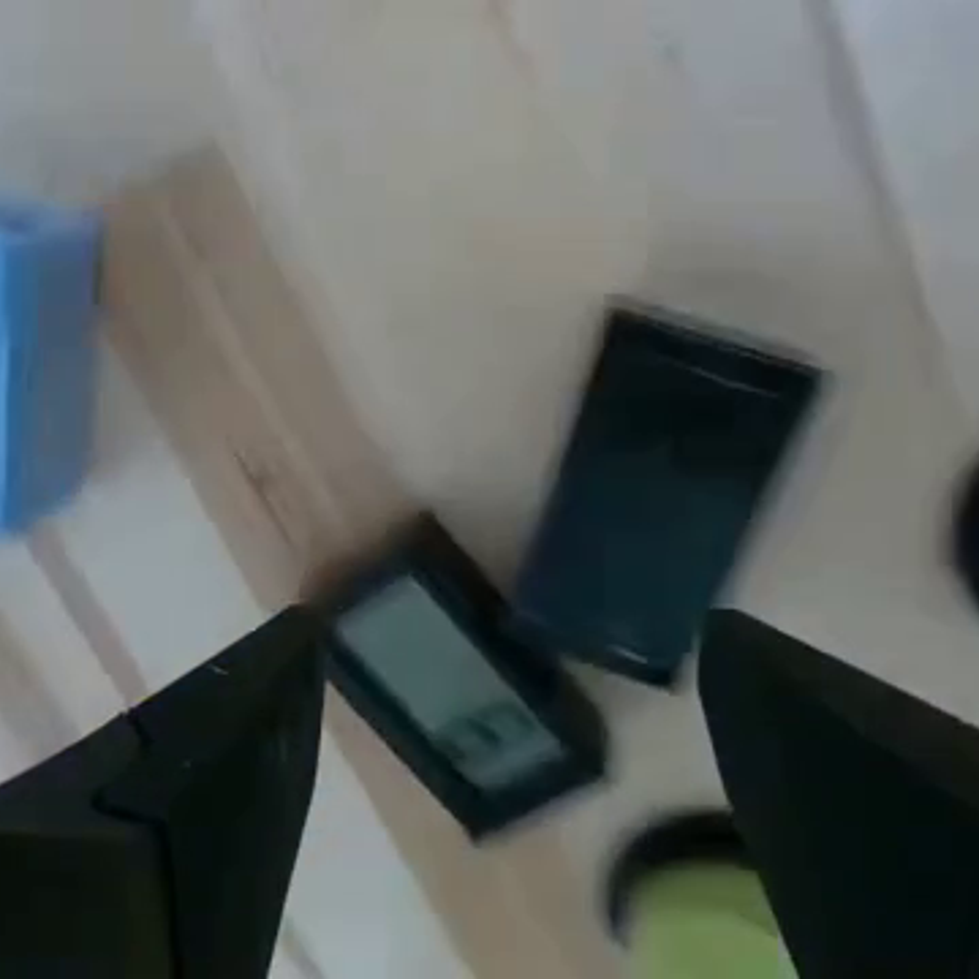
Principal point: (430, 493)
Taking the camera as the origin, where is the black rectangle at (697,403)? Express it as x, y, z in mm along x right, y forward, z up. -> (40, 134, 14)
